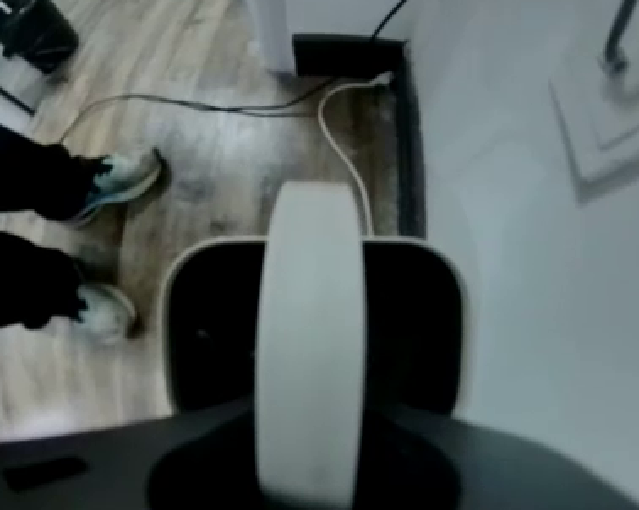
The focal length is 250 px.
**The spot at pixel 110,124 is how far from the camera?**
18.5 in

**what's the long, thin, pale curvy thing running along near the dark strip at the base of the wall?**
it looks like a white cable.

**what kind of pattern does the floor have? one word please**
woodgrain

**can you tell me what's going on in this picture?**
it's a view looking down past a pale gripper part at a floor with some cables by a white wall, a black container with a light rim, and someone's feet in light sneakers on the left.

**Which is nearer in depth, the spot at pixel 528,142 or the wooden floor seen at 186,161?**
the spot at pixel 528,142

